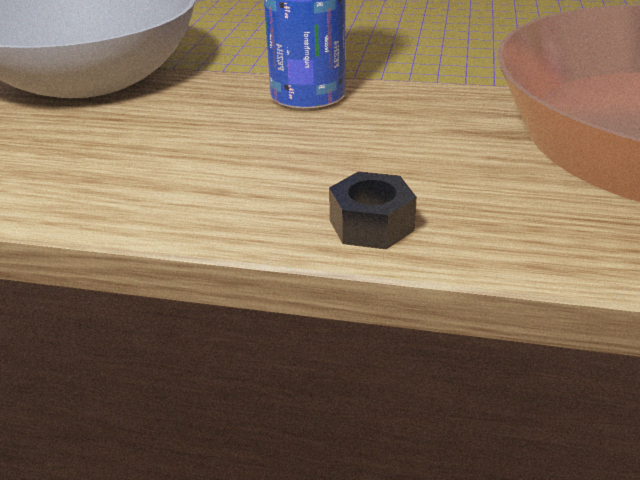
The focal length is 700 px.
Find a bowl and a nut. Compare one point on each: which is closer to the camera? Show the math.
Bowl: pixel (88, 58), depth ≈ 44.6 cm
Nut: pixel (372, 219), depth ≈ 33.4 cm
Comparison: 33.4 < 44.6
Answer: nut
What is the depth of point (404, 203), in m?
0.339
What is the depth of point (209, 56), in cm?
56.7
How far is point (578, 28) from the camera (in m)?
0.499
